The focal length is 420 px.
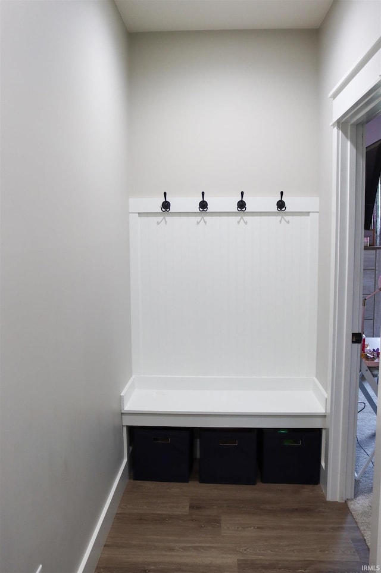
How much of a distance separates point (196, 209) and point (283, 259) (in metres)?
0.63

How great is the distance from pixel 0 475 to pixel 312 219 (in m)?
2.14

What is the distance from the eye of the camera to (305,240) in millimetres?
2604

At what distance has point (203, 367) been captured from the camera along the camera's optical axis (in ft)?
8.91

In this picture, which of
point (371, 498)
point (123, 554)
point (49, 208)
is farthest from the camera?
point (371, 498)

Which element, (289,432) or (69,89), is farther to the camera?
(289,432)

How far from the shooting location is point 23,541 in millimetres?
1188

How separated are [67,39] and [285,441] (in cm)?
227

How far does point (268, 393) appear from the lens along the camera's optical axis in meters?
2.66

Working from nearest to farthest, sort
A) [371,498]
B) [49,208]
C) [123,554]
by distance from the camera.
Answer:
[49,208], [123,554], [371,498]

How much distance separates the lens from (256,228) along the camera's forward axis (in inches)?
103

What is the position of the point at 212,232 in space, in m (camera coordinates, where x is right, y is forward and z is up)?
(0.14, 2.64, 0.34)

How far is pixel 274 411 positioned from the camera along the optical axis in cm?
240

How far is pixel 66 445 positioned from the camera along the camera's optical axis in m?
1.53

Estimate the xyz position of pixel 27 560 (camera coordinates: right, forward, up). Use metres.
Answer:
(-0.47, 1.21, -0.79)

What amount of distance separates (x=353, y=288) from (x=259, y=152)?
1.02 metres

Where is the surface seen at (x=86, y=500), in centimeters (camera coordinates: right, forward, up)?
(-44, 175, -90)

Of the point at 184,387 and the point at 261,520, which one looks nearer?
the point at 261,520

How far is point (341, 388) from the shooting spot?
223 cm

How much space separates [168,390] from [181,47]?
83.8 inches

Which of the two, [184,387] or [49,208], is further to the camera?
[184,387]

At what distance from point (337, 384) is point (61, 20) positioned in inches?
80.8

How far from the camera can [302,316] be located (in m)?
2.64
